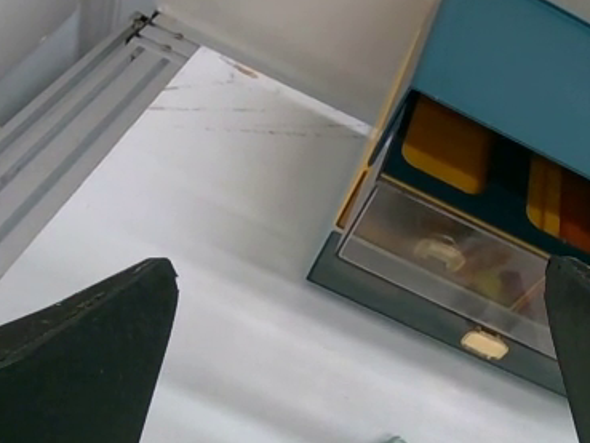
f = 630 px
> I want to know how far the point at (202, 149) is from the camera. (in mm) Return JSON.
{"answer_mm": 627}
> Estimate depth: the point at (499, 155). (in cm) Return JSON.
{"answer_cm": 50.1}
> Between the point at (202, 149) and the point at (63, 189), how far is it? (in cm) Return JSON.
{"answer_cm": 13.2}
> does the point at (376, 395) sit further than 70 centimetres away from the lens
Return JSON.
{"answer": false}
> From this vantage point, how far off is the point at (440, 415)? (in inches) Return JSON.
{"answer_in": 20.4}
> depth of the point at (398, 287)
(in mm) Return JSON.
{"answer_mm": 525}
